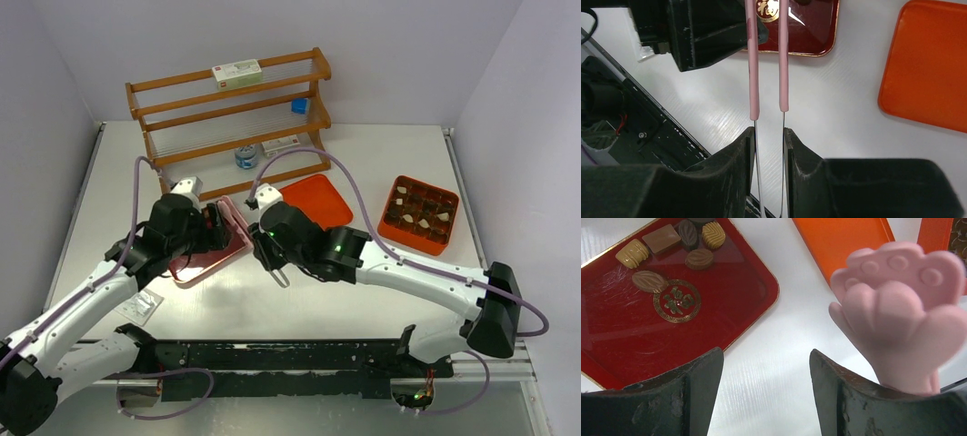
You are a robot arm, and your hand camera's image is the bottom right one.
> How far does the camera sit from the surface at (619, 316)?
8.9 in
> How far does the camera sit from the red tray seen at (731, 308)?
10.9 in
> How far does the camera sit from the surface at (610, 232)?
8.8 in
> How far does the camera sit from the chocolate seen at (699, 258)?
9.8 in
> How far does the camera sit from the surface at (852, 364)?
14.4 in
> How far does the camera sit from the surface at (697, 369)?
3.9 in
